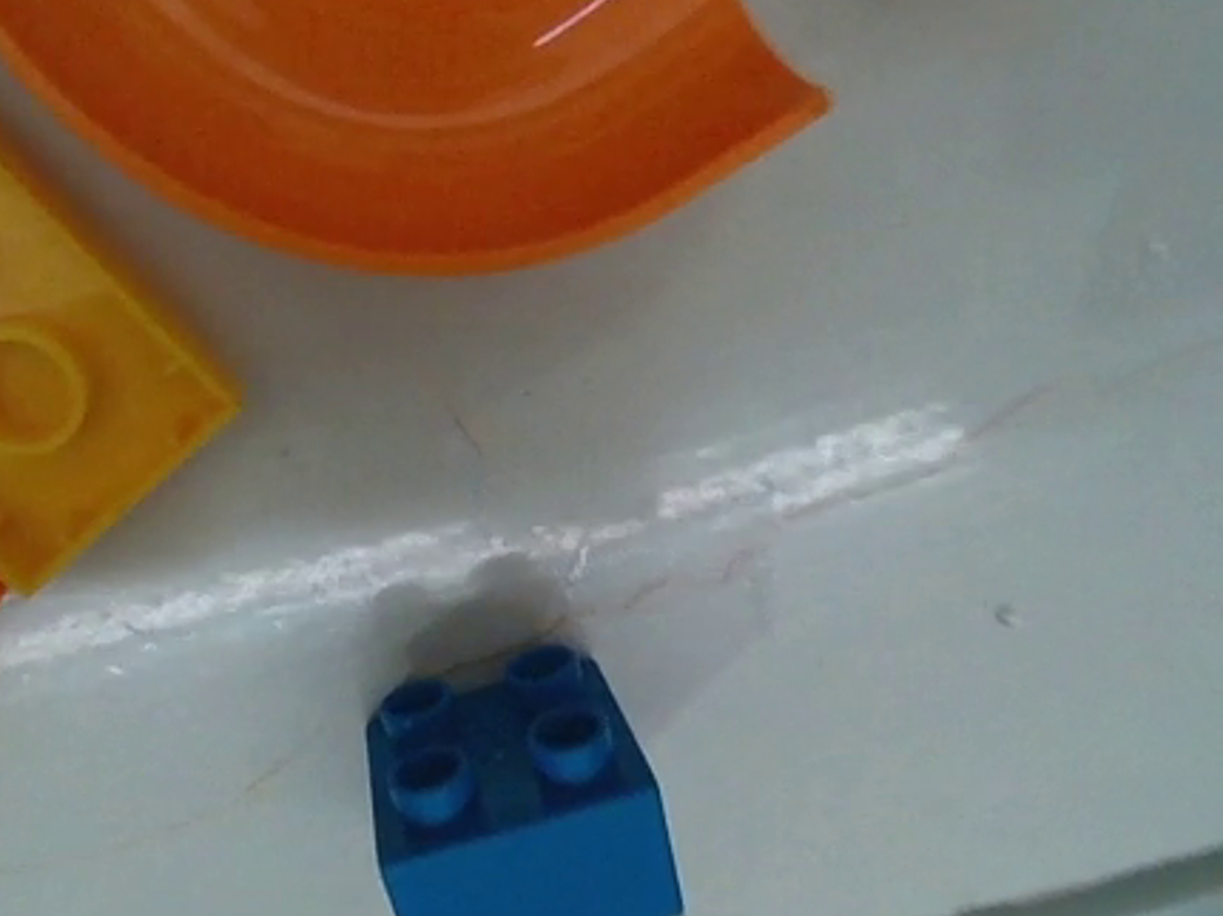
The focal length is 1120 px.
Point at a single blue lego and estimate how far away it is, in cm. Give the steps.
Pixel: (524, 817)
Edge pixels: (375, 850), (650, 767)
Size in the image = sqrt((650 - 375)^2 + (850 - 767)^2) = 287 px
True size ≈ 3.1 cm
Distance from the camera = focal length * true size / size in the image = 1120 * 3.1 / 287 = 12.1 cm
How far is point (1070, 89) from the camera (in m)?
0.13
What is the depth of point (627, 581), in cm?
14.5
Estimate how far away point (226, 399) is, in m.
0.11
